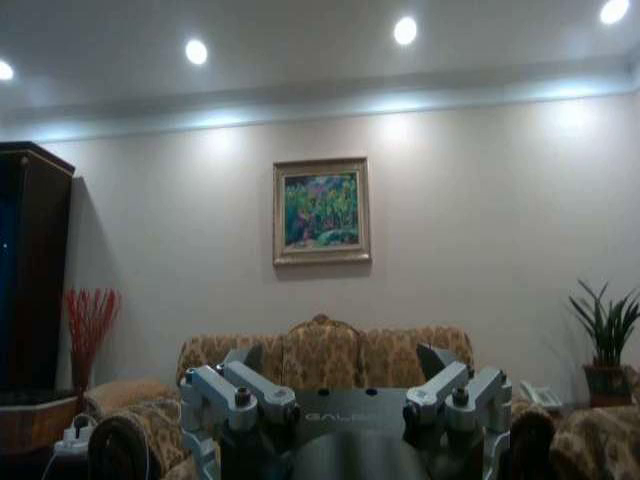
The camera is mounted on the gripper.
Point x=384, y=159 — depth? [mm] 2788 millimeters
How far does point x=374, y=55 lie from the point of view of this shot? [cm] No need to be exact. 262 centimeters
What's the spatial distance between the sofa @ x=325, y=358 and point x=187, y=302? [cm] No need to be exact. 125 centimeters
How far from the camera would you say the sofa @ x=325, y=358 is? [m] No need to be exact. 2.28 meters
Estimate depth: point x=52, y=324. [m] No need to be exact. 2.68 meters
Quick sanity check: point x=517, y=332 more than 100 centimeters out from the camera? yep
